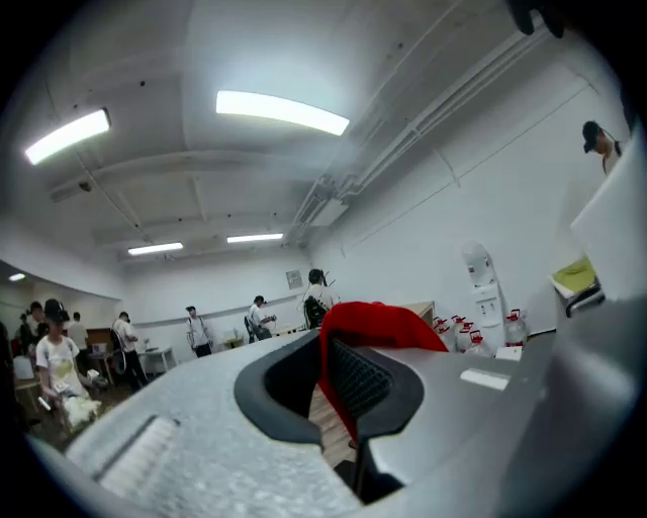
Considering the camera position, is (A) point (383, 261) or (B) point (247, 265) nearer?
(A) point (383, 261)

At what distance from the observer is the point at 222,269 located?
3.84 meters

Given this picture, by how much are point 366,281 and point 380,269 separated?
478mm

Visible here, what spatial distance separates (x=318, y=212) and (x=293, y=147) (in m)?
1.34

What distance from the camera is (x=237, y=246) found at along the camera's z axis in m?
4.01

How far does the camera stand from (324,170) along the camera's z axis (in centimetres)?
199.2

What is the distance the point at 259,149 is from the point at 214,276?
135.84 inches

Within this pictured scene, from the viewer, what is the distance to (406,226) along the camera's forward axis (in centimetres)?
222.8

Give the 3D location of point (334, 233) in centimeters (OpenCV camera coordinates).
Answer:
(28.3, -59.6, 388.1)

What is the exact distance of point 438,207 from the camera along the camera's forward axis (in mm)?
1770

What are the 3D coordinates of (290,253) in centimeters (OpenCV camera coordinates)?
(-108.1, -9.6, 499.6)

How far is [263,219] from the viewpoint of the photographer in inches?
140.55

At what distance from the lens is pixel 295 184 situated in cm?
287.2

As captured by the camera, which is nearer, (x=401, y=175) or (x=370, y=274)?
(x=401, y=175)

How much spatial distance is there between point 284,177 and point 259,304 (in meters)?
2.65

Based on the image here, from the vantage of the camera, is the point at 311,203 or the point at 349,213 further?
the point at 349,213

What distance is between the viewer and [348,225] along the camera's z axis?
340.6 centimetres
